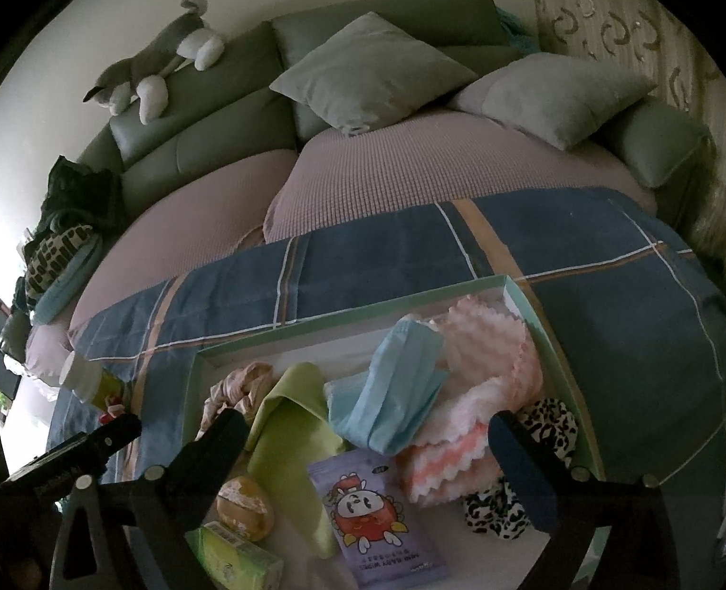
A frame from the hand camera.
measured depth of the green-rimmed box at (361, 313): 23 centimeters.
the surface at (391, 464) → the round orange packet at (245, 509) length: 11 centimeters.
measured depth of the pink wavy cloth at (482, 365): 19 centimeters.
the green cloth at (292, 408) depth estimate: 20 centimeters.
estimated depth of the purple wipes pack at (374, 509): 13 centimeters.
camera-to-round orange packet at (245, 509) distance: 15 centimeters.
spatial distance the green cloth at (292, 408) to the leopard scrunchie at (549, 418): 17 centimeters.
straight-line distance the pink wavy cloth at (482, 365) to the blue face mask at (396, 379): 8 centimeters.
